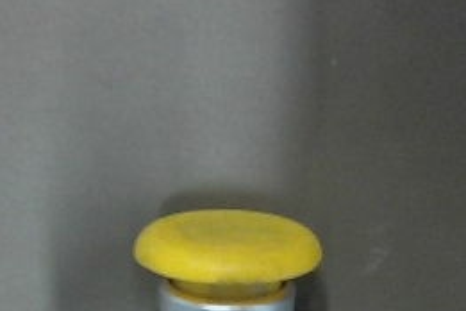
Roughly how long would you say the yellow button @ (225, 251) is in m? Tell me briefly.
The estimate for the length of the yellow button @ (225, 251) is 0.038 m.

